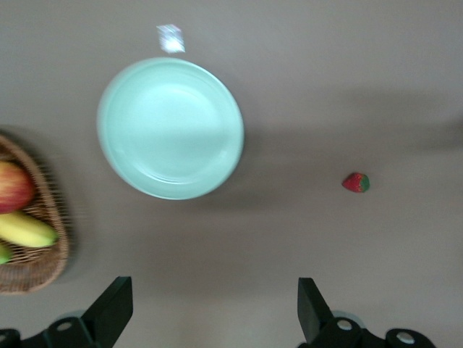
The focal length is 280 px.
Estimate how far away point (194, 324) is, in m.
0.53
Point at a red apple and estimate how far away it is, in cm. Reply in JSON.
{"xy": [12, 188], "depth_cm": 38.0}
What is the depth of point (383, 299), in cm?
51.5
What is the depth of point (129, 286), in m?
0.14
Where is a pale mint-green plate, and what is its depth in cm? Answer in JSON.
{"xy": [170, 126], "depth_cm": 41.0}
